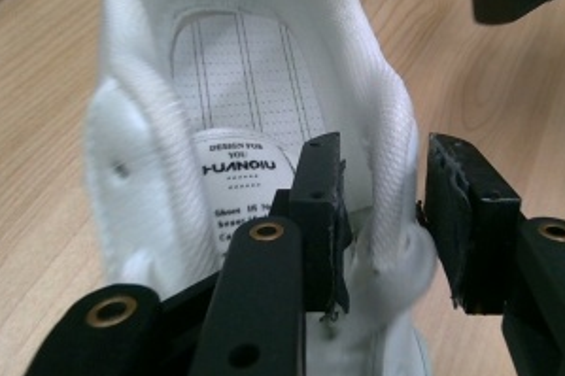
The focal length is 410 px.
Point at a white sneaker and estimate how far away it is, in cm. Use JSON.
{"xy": [244, 68], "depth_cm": 16.4}
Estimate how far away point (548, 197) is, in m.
0.237
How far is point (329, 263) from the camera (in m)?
0.074
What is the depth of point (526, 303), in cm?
7.1
